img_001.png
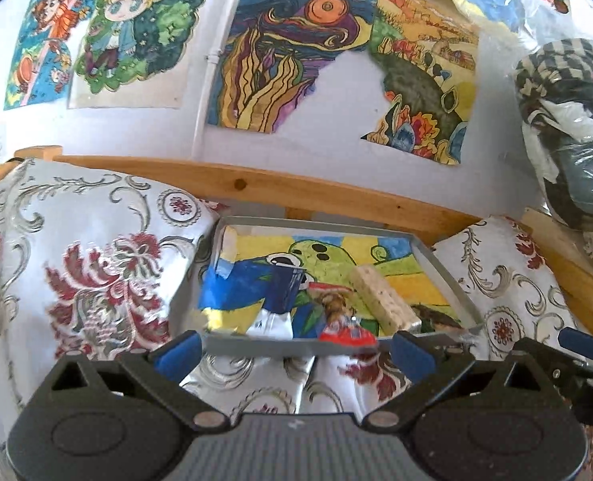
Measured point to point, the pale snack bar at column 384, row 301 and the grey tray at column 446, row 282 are 15 cm apart.
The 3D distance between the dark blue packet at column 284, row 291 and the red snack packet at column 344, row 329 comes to 12 cm.
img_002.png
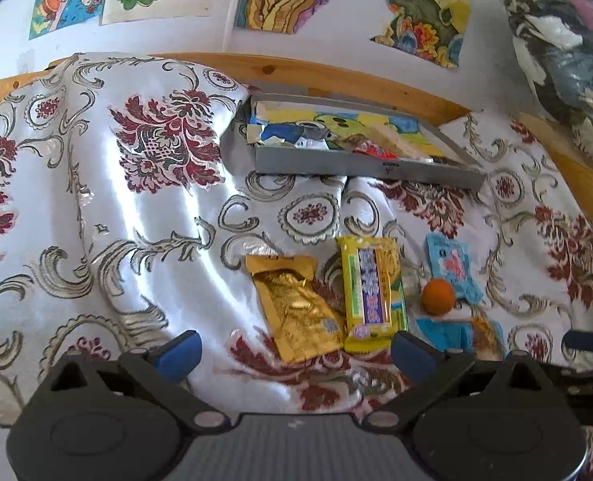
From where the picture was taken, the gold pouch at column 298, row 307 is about 23 cm away.
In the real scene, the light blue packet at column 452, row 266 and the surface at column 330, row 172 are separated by 18 cm, point to point.
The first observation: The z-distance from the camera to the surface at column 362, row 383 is 28 cm.
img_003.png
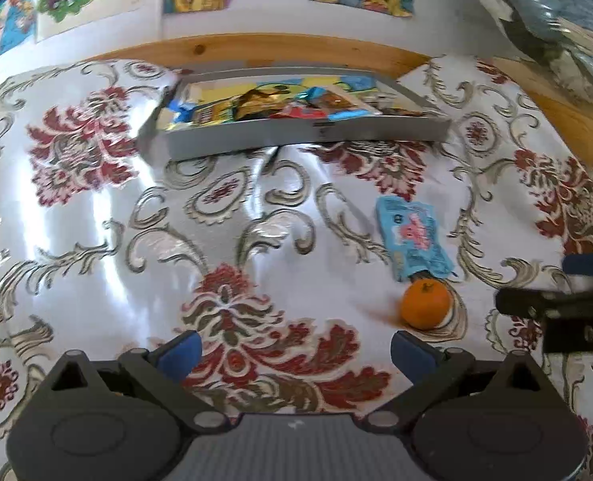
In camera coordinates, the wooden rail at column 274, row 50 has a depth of 46 cm.
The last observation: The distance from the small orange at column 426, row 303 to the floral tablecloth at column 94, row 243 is 26 cm.
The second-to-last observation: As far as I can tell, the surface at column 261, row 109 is 50 cm from the camera.
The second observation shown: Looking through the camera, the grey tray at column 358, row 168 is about 36 cm away.
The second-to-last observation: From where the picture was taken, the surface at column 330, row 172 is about 36 cm away.
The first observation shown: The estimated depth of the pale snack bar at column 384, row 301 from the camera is 35 cm.
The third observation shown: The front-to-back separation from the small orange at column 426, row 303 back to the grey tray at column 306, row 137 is 13 cm.
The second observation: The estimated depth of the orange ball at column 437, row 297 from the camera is 25 cm.
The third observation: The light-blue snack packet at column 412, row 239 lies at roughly 25 cm from the camera.
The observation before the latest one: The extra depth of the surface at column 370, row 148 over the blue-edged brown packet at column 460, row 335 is 14 cm.
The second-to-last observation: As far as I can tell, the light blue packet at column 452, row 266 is 30 cm from the camera.
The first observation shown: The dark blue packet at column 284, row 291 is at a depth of 38 cm.
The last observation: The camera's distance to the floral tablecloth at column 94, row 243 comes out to 21 cm.
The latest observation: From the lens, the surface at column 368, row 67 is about 50 cm away.
